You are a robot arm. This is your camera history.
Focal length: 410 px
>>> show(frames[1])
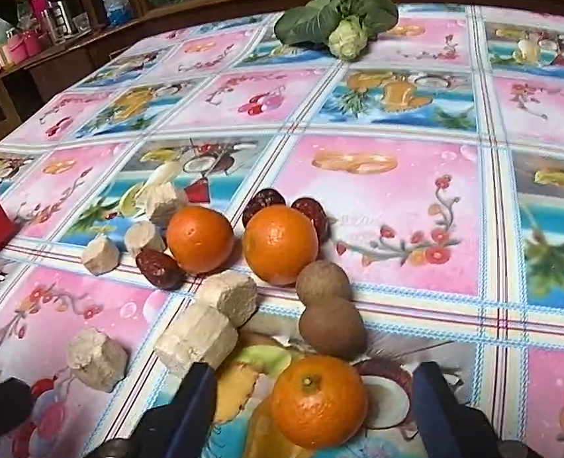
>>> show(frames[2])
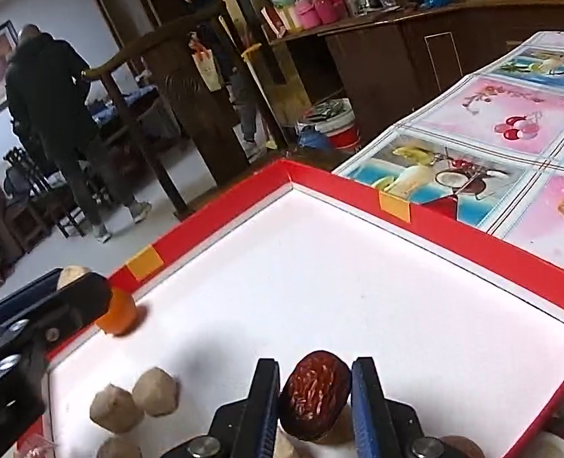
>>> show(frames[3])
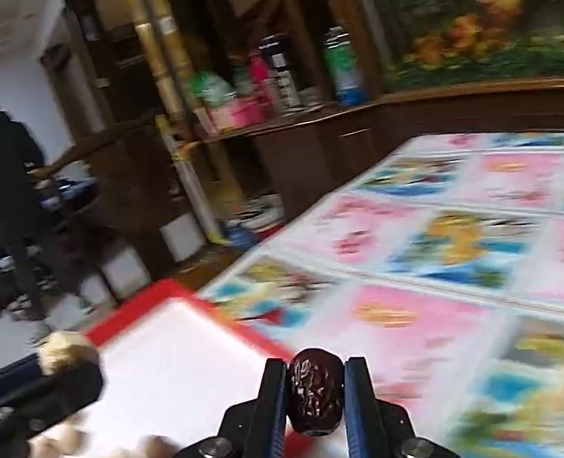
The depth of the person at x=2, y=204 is 2.207 metres.
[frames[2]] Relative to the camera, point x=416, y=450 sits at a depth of 0.070 metres.
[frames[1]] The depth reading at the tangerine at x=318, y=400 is 0.114 metres.
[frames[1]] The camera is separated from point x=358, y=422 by 0.116 metres.
